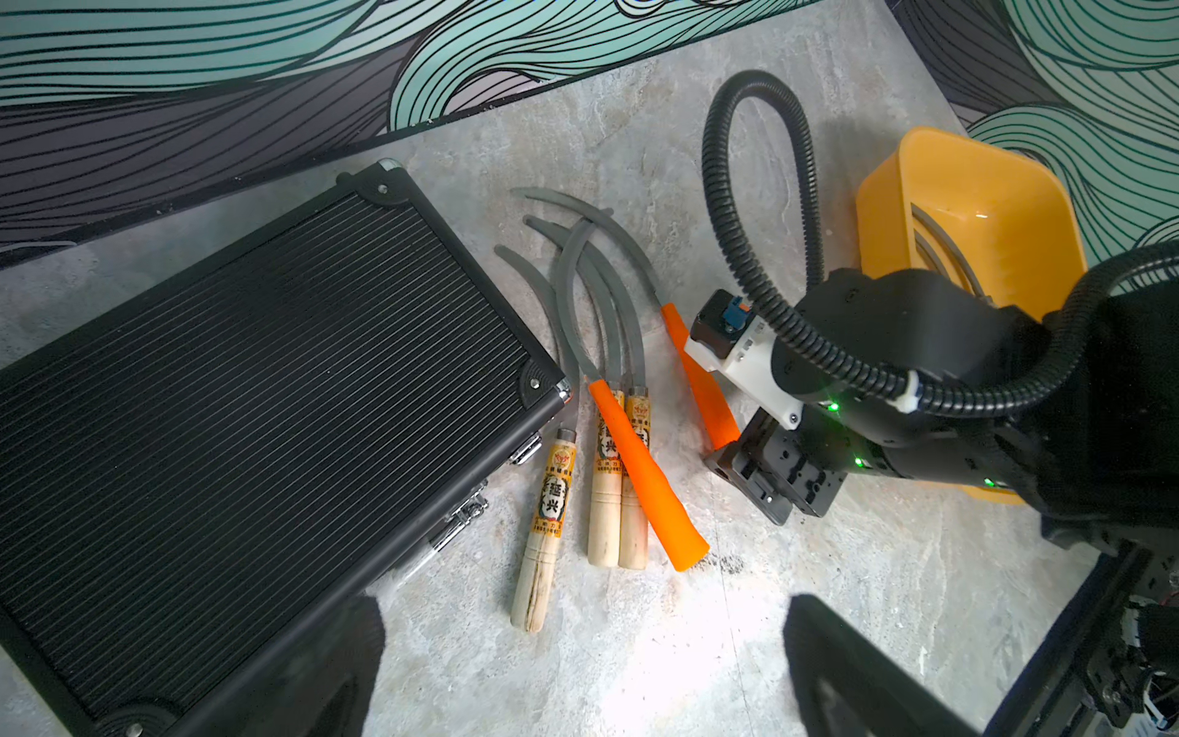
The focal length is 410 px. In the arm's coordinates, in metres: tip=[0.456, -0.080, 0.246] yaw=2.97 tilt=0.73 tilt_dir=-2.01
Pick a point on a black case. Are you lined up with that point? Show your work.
Black case: pixel (252, 431)
Where the gripper would land if lowered vertically: (510, 519)
Offset right in the image ~ -0.152 m
Offset up in the image ~ 0.054 m
Image right, in the arm's axes = (cos(yaw), sin(yaw)) = (cos(2.97), sin(2.97)) = (-0.985, 0.171)
Image up, in the arm's axes = (-sin(yaw), cos(yaw)) = (-0.171, -0.985)
Move = offset right * image right + offset up * image up = -0.152 * (-0.985, 0.171) + 0.054 * (-0.171, -0.985) = (0.140, -0.079) m
Goal = tip + move = (0.456, -0.080) + (0.140, -0.079) = (0.596, -0.159) m
Length of the move = sqrt(0.140**2 + (-0.079)**2) = 0.161 m
Lined up (within 0.02 m)? 0.161 >= 0.02, so no
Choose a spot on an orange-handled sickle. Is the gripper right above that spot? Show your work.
Orange-handled sickle: pixel (685, 546)
Where the gripper would land if lowered vertically: (510, 519)
Offset right in the image ~ 0.123 m
Offset up in the image ~ -0.017 m
Image right, in the arm's axes = (cos(yaw), sin(yaw)) = (cos(2.97), sin(2.97)) = (-0.985, 0.171)
Image up, in the arm's axes = (-sin(yaw), cos(yaw)) = (-0.171, -0.985)
Move = offset right * image right + offset up * image up = 0.123 * (-0.985, 0.171) + (-0.017) * (-0.171, -0.985) = (-0.118, 0.038) m
Goal = tip + move = (0.456, -0.080) + (-0.118, 0.038) = (0.338, -0.042) m
Length of the move = sqrt((-0.118)**2 + 0.038**2) = 0.124 m
Lined up (within 0.02 m)? 0.124 >= 0.02, so no
